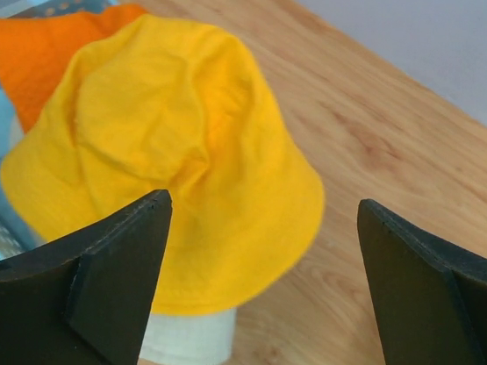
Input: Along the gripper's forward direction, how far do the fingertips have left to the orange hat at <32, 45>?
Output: The forward offset of the orange hat at <32, 45> from the gripper's fingertips along the gripper's pointing direction is 18.8 cm.
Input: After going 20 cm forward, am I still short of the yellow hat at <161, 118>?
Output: no
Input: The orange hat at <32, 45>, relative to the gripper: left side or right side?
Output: To line up with the orange hat at <32, 45>, the gripper must shift left.
